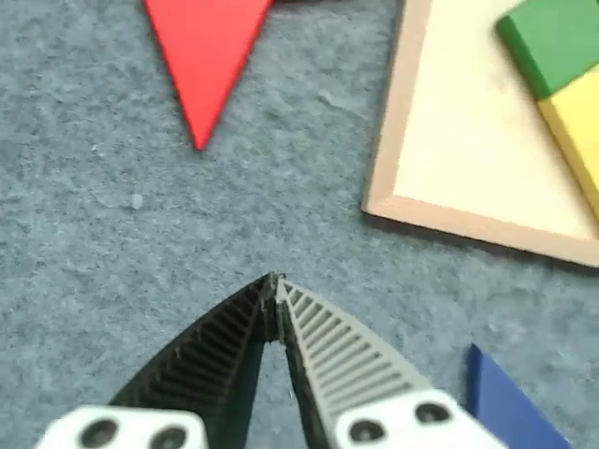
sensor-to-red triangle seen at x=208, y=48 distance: 0.157 m
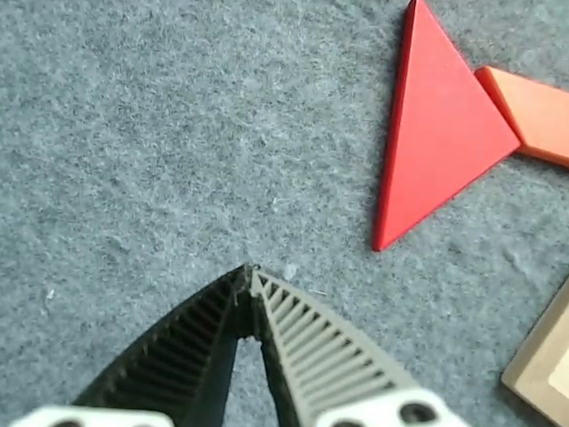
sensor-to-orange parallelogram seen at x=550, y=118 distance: 0.170 m
